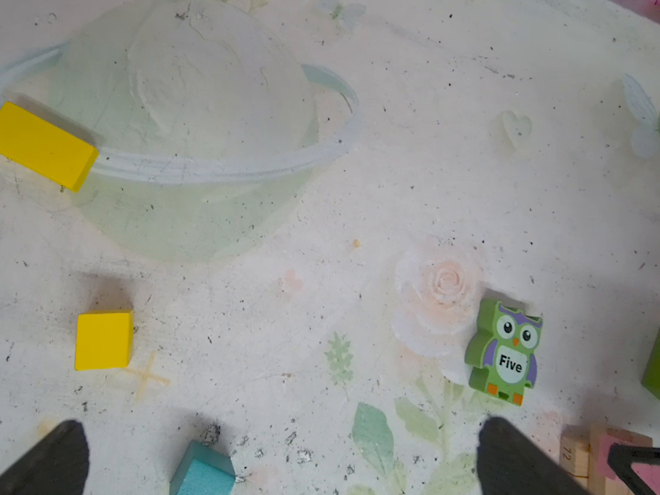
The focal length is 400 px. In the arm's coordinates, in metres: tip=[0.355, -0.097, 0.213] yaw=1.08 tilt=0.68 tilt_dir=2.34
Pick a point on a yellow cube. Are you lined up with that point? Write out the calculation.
Yellow cube: pixel (103, 340)
Going straight down, the gripper lands at: (212, 344)
Error right in the picture ≈ -0.066 m
Error up in the picture ≈ 0.008 m
Picture right, in the arm's axes = (cos(yaw), sin(yaw)) = (cos(1.08), sin(1.08)) = (0.471, 0.882)
Picture up, in the arm's axes = (-sin(yaw), cos(yaw)) = (-0.882, 0.471)
Move = error right · picture right + error up · picture up = -0.066 · (0.471, 0.882) + 0.008 · (-0.882, 0.471) = (-0.038, -0.054) m
New position = tip + move = (0.355, -0.097) + (-0.038, -0.054) = (0.317, -0.151) m
Length of the move = √((-0.038)² + (-0.054)²) = 0.066 m
Lined up (within 0.02 m)? 0.066 ≥ 0.02, so no
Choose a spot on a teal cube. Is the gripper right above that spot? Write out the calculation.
Teal cube: pixel (201, 485)
Going straight down, the gripper lands at: (212, 344)
Error right in the picture ≈ -0.006 m
Error up in the picture ≈ -0.074 m
Picture right, in the arm's axes = (cos(yaw), sin(yaw)) = (cos(1.08), sin(1.08)) = (0.471, 0.882)
Picture up, in the arm's axes = (-sin(yaw), cos(yaw)) = (-0.882, 0.471)
Move = error right · picture right + error up · picture up = -0.006 · (0.471, 0.882) + (-0.074) · (-0.882, 0.471) = (0.062, -0.040) m
New position = tip + move = (0.355, -0.097) + (0.062, -0.040) = (0.417, -0.137) m
Length of the move = √(0.062² + (-0.040)²) = 0.074 m
Lined up (within 0.02 m)? 0.074 ≥ 0.02, so no
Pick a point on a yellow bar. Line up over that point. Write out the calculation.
Yellow bar: pixel (40, 146)
Going straight down, the gripper lands at: (212, 344)
Error right in the picture ≈ -0.114 m
Error up in the picture ≈ 0.120 m
Picture right, in the arm's axes = (cos(yaw), sin(yaw)) = (cos(1.08), sin(1.08)) = (0.471, 0.882)
Picture up, in the arm's axes = (-sin(yaw), cos(yaw)) = (-0.882, 0.471)
Move = error right · picture right + error up · picture up = -0.114 · (0.471, 0.882) + 0.120 · (-0.882, 0.471) = (-0.160, -0.044) m
New position = tip + move = (0.355, -0.097) + (-0.160, -0.044) = (0.195, -0.141) m
Length of the move = √((-0.160)² + (-0.044)²) = 0.166 m
Lined up before moving (within 0.02 m)? 0.166 ≥ 0.02, so no
